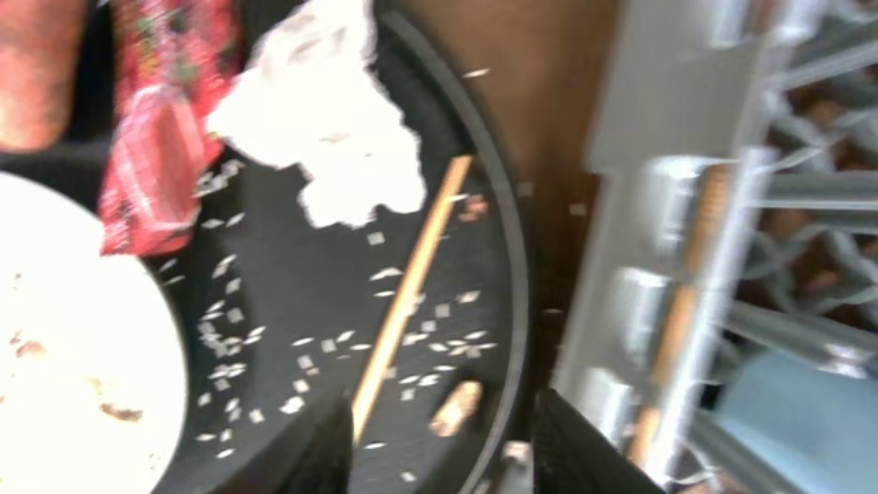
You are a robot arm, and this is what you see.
Please report the distance between the fingertips and the plate near column 87, row 302.
[A] 0.103 m
[B] 0.206 m
[C] 0.051 m
[D] 0.412 m
B
Looking at this frame, should the TCP go left to align with the red wrapper?
[A] Yes
[B] No
A
How far is the red wrapper beyond where the jaws currently end, along the gripper axis?
[A] 0.069 m
[B] 0.140 m
[C] 0.098 m
[D] 0.048 m
B
What vertical offset, in the gripper frame, lies between the red wrapper and the gripper's approach axis?
[A] up: 0.063 m
[B] down: 0.063 m
A
